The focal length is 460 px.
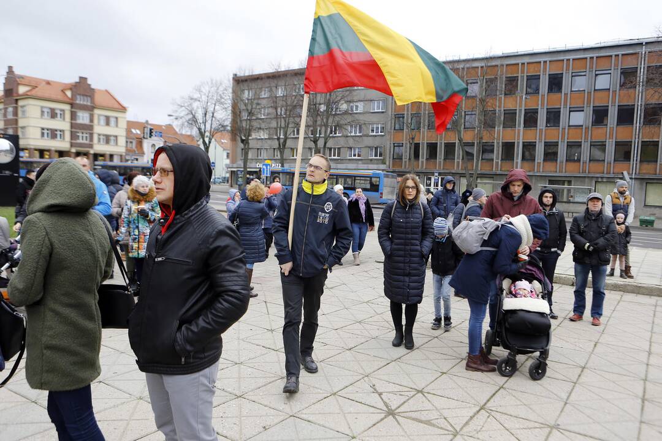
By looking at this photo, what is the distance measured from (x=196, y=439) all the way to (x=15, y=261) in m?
2.00

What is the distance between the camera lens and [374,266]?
1125 cm

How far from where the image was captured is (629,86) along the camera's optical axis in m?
40.8

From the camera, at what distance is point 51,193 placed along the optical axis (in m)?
2.49

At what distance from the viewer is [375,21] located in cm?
515

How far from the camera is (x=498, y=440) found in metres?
3.45

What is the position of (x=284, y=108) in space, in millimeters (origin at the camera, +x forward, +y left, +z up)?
(53688, 5435, 12967)

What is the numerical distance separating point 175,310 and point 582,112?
51.2m

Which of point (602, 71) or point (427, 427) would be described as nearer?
point (427, 427)

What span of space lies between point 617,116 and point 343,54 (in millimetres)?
47796

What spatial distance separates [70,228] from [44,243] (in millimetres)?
158

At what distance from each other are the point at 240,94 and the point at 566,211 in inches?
1509

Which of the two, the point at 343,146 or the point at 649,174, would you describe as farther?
the point at 343,146

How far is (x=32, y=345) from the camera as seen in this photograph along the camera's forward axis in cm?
246

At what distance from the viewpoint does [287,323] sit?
4270 millimetres

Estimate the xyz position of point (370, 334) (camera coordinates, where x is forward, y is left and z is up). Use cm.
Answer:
(598, -51, -148)

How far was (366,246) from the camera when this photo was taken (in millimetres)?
14766

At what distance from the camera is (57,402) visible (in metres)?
2.54

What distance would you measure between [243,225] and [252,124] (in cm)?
5226

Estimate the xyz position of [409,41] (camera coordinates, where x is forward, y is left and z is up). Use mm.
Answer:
(5262, -888, 2030)

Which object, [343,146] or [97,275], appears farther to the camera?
[343,146]

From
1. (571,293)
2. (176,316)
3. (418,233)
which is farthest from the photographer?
(571,293)

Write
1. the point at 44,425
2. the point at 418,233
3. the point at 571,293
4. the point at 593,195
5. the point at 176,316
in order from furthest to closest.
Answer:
the point at 571,293 → the point at 593,195 → the point at 418,233 → the point at 44,425 → the point at 176,316
